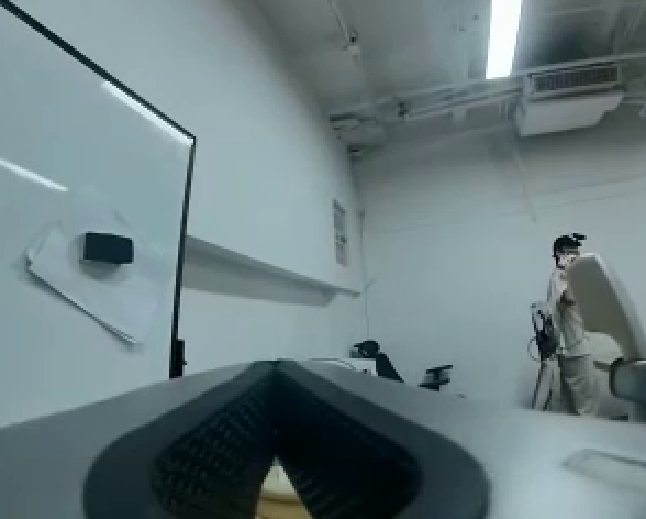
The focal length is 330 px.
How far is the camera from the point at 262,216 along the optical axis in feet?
5.219

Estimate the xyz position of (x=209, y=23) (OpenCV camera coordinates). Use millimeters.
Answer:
(-513, -1098, 1246)

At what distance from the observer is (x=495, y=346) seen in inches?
117.52

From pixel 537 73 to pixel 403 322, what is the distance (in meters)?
2.587

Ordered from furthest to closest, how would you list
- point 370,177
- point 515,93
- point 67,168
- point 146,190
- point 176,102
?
point 370,177 > point 515,93 > point 176,102 > point 146,190 > point 67,168

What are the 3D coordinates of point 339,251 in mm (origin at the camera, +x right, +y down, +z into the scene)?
(141, -63, 2833)

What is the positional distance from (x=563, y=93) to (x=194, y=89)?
312.6cm

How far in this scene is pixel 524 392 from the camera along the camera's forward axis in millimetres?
2836

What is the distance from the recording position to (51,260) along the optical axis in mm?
479

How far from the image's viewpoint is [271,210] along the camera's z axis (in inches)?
66.42

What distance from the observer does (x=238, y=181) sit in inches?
55.02

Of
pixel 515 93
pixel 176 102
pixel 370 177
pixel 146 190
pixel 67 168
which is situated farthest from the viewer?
pixel 370 177

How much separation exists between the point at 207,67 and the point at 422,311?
2836 mm

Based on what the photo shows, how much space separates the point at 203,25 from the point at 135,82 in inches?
24.57

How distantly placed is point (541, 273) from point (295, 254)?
2488 millimetres

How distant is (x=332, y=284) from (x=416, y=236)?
1300mm

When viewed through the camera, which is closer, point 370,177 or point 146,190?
point 146,190

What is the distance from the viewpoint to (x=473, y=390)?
2974 millimetres

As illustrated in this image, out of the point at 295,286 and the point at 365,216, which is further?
the point at 365,216

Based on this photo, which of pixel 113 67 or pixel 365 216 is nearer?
pixel 113 67

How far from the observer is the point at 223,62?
52.64 inches

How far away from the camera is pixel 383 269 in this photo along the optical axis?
3447mm

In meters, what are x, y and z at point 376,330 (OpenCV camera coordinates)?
(0.539, 0.718, 3.341)
